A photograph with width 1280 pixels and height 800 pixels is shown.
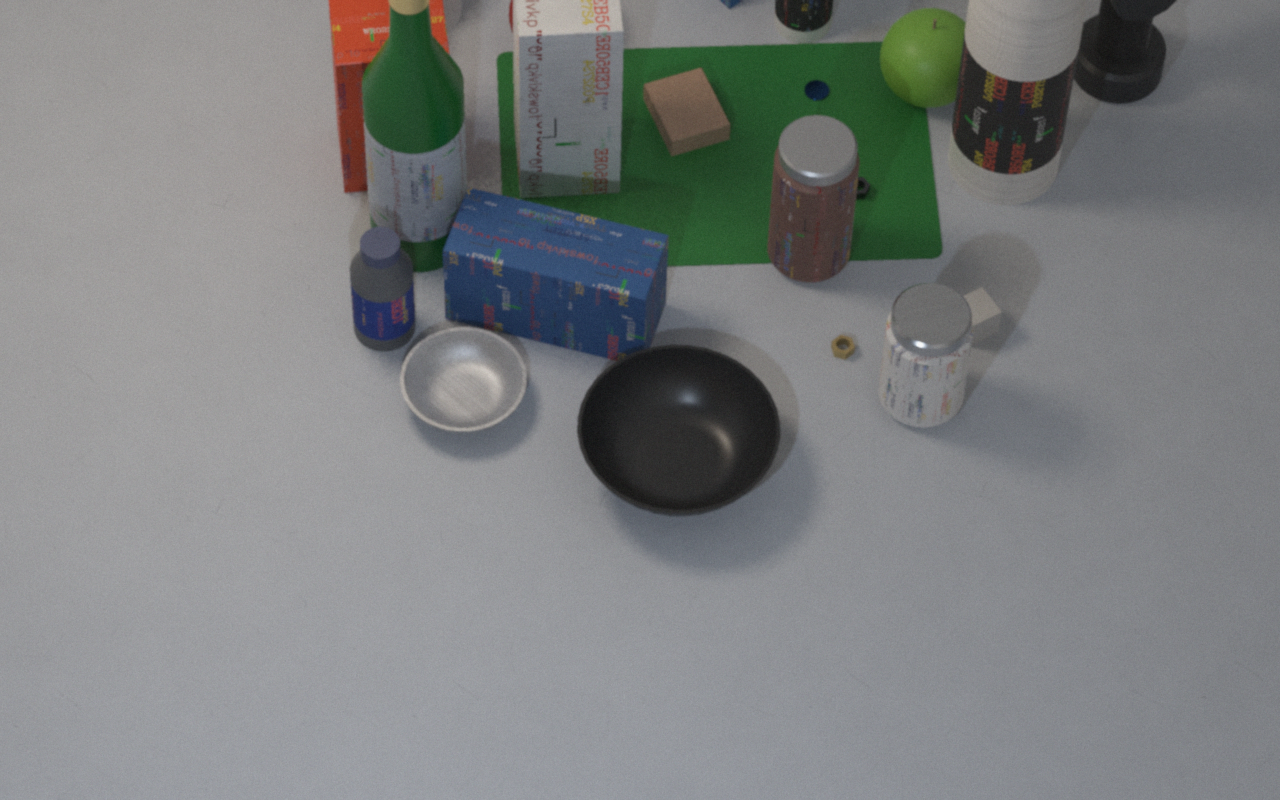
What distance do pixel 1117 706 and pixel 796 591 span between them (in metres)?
0.25

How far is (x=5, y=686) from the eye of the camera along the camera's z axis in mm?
2868

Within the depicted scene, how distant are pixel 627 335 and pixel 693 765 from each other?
35.5 centimetres

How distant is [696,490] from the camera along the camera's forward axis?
9.746 feet

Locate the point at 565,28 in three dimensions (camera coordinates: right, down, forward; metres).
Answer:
(-0.056, -0.278, 2.965)

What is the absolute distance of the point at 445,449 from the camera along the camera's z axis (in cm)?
299.2

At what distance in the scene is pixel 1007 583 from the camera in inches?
115.53

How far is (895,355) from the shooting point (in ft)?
9.67

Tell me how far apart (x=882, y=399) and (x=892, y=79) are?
0.953 feet

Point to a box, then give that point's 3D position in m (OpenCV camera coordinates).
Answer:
[686,111], at (0.037, -0.229, 3.152)

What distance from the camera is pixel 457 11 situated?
3216 millimetres

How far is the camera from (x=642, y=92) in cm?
318.8

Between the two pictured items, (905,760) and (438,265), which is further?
(438,265)

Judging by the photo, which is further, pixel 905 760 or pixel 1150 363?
pixel 1150 363

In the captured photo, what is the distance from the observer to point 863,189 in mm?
3126

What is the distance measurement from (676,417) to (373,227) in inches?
11.18

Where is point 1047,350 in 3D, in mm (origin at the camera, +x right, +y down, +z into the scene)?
(314, -38, 3054)
